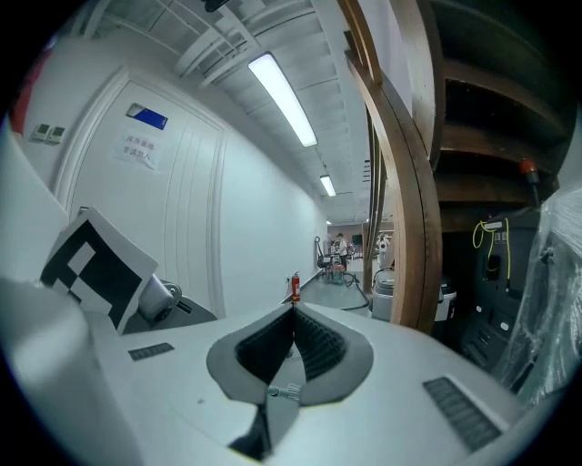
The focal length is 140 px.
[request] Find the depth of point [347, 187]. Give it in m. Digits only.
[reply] 3.88
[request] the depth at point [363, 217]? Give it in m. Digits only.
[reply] 3.83
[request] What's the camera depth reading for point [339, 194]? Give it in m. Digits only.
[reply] 4.04
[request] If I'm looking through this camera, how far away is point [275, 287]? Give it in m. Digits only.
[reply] 1.95
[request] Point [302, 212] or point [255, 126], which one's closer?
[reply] point [255, 126]
